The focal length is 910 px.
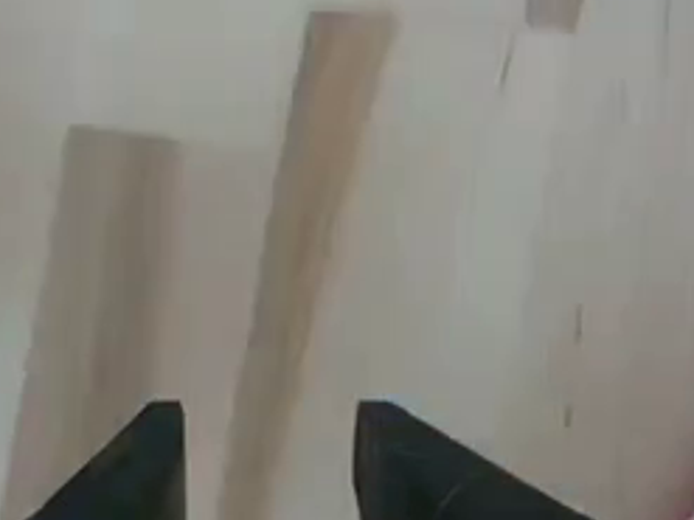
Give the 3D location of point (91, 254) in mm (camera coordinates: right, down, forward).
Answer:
(-48, -1, 166)

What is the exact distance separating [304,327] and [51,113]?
0.064 m

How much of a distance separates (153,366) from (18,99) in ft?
0.192

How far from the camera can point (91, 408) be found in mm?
165

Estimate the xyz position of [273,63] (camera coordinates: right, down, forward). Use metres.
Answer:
(-0.013, -0.034, 0.159)

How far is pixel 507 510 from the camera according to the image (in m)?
0.079

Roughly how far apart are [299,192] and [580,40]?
0.049 meters

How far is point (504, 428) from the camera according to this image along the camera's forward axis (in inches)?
5.87

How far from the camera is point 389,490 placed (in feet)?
0.304

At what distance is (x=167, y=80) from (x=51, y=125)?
25mm

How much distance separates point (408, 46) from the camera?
0.506 feet

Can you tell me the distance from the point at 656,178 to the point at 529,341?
0.100 feet

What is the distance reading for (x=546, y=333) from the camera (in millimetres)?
148

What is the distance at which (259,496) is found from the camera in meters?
0.157

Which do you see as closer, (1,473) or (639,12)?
(639,12)

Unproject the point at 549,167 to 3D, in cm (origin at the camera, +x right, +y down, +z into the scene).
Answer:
(3.0, -1.4, 14.9)

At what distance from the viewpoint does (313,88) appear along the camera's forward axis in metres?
0.157

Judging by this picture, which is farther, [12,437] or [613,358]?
[12,437]

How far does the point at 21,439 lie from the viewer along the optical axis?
0.167 metres

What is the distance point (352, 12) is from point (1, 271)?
8.1cm

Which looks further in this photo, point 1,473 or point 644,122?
point 1,473
